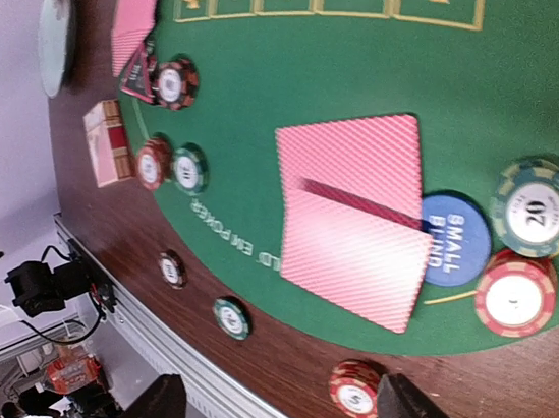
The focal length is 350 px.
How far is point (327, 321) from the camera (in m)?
0.225
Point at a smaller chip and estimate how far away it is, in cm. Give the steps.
Location: (233, 319)
Edge pixels: (222, 298), (243, 339)
Size in the image = sqrt((243 - 222)**2 + (339 - 298)**2) = 46 px
True size ~ 4.1 cm
Distance from the camera = focal length * true size / size in the image = 350 * 4.1 / 46 = 31.2 cm
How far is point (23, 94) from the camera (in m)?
0.536
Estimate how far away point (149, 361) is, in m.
0.486
